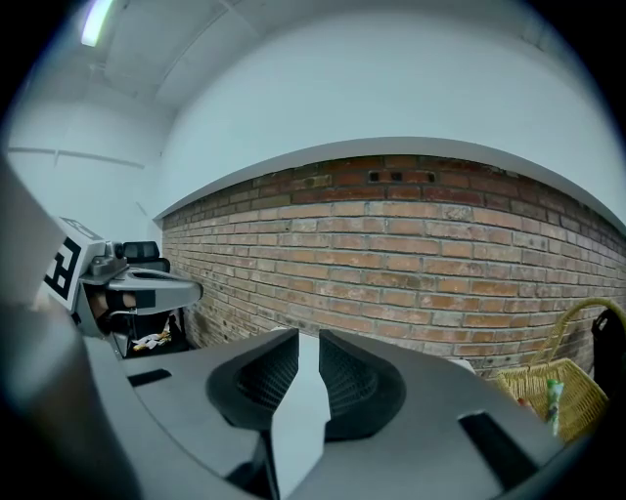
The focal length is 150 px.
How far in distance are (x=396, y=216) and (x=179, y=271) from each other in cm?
169.6

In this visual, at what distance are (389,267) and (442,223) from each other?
229 millimetres

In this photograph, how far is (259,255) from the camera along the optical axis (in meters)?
0.68

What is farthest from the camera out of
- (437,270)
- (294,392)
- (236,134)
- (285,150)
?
(236,134)

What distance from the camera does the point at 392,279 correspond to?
0.45 m

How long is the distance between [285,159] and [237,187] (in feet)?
1.36

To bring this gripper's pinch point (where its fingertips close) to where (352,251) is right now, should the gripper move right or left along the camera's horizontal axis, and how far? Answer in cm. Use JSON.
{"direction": "right", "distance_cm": 15.1}

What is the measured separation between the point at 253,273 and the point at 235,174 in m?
0.47

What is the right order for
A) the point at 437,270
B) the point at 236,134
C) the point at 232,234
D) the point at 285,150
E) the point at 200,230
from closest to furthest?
the point at 437,270 < the point at 285,150 < the point at 236,134 < the point at 232,234 < the point at 200,230

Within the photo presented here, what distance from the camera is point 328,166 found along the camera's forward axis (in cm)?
51.9

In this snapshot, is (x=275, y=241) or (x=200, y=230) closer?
(x=275, y=241)

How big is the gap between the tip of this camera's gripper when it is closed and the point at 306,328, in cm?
54.0

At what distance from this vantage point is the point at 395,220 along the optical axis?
0.44 metres

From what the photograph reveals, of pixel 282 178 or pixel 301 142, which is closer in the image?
pixel 301 142

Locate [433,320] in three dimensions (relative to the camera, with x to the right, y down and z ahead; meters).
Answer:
(0.414, 0.209, 0.394)

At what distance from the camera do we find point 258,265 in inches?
26.79

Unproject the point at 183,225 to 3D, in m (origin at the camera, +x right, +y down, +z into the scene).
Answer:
(-1.132, -0.302, 1.054)

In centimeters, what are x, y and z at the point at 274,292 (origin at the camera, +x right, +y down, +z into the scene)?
(-16.7, 15.2, 64.9)

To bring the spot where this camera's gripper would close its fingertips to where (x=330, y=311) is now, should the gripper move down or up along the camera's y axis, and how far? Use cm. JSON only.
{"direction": "down", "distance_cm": 14.6}

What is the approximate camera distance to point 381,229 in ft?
1.50

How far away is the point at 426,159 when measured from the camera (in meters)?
0.37

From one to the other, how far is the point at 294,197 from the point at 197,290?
1.742 feet

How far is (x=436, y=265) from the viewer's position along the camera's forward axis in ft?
1.28

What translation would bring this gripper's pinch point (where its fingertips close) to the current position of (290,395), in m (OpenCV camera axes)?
(-0.045, 0.295, 0.191)

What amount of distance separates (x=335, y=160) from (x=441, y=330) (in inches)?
28.69

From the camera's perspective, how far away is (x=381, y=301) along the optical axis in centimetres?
46.7
